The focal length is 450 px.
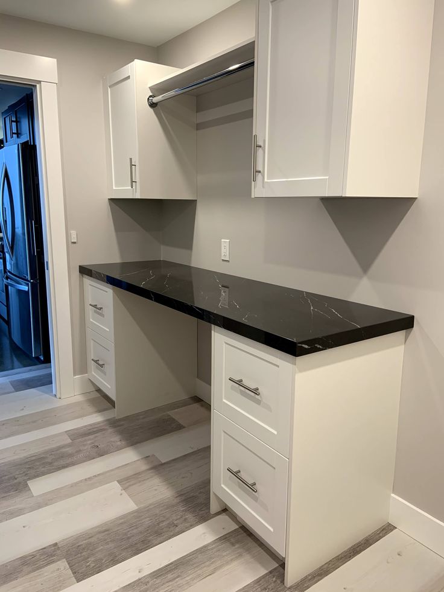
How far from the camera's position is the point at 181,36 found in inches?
111

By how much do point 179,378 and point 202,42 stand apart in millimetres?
2065

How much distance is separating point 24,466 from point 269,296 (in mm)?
1505

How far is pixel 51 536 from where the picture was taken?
1825 mm

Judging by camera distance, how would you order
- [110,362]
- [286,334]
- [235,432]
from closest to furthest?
[286,334] < [235,432] < [110,362]

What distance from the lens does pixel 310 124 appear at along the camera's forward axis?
1590 mm

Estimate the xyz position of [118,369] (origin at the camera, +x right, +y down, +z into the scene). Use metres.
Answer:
(-0.63, 0.44, 2.75)

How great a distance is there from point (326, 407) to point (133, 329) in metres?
1.53

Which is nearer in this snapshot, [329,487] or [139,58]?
[329,487]

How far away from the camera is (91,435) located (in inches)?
102

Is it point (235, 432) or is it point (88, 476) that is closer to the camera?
point (235, 432)

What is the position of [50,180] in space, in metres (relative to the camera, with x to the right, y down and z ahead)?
(-1.06, -0.72, 2.81)

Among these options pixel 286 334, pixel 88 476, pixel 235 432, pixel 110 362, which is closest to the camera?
pixel 286 334

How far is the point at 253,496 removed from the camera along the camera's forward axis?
1666mm

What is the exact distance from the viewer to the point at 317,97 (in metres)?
1.55

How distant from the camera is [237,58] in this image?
2084mm

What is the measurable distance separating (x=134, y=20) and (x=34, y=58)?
0.62 metres

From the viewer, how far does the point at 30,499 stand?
80.5 inches

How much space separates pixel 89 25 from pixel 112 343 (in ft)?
6.19

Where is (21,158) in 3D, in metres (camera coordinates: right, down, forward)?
(-1.52, -1.04, 3.43)

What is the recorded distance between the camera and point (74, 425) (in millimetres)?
2709

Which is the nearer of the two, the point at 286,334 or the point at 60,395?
the point at 286,334

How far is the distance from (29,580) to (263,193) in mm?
1669
